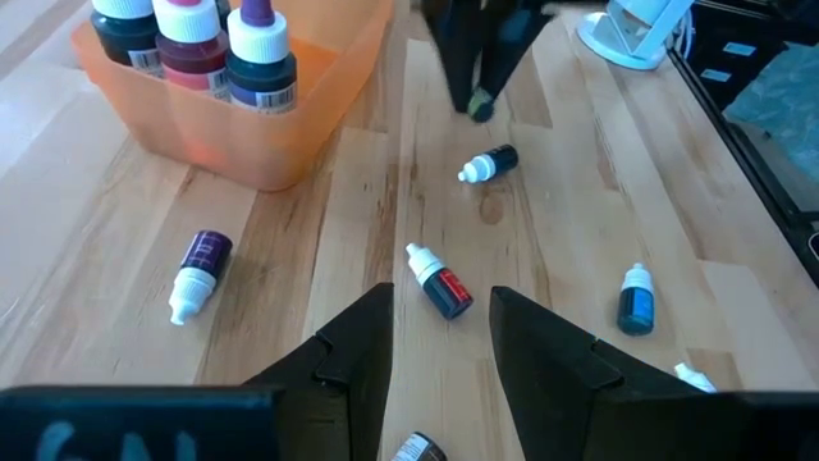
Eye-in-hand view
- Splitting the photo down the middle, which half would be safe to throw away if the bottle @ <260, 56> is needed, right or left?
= right
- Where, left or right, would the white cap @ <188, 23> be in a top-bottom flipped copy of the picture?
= left
